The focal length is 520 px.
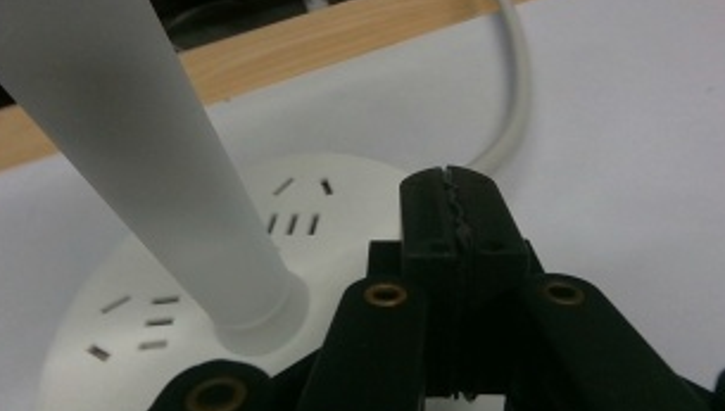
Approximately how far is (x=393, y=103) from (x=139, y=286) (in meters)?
0.125

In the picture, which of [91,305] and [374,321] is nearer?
[374,321]

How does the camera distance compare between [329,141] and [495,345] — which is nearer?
[495,345]

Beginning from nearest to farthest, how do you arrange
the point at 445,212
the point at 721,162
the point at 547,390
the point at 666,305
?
the point at 547,390 → the point at 445,212 → the point at 666,305 → the point at 721,162

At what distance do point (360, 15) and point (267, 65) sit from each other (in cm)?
6.5

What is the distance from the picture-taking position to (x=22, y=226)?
220 millimetres

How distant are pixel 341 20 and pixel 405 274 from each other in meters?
0.266

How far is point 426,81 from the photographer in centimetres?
22.6

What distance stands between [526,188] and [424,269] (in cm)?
11.1

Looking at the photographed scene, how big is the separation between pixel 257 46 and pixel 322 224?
201 millimetres

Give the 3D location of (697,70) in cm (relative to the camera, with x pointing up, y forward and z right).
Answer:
(5.5, 19.9, 13.6)

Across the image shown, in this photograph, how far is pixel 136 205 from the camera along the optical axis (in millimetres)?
90

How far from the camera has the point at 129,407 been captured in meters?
0.121

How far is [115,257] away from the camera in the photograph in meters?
0.153

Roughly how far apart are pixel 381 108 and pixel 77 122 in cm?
15.6

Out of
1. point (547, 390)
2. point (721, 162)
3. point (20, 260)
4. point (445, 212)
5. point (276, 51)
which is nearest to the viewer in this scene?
point (547, 390)

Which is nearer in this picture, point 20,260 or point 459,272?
point 459,272

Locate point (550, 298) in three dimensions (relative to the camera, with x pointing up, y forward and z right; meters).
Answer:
(-0.013, 0.072, 0.027)

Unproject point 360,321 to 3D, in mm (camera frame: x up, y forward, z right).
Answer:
(-15, 68, 0)

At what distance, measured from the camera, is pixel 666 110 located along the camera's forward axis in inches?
7.42

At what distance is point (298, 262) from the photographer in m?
0.140

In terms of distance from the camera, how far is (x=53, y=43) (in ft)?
0.222

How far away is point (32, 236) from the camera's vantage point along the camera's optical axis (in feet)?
0.706
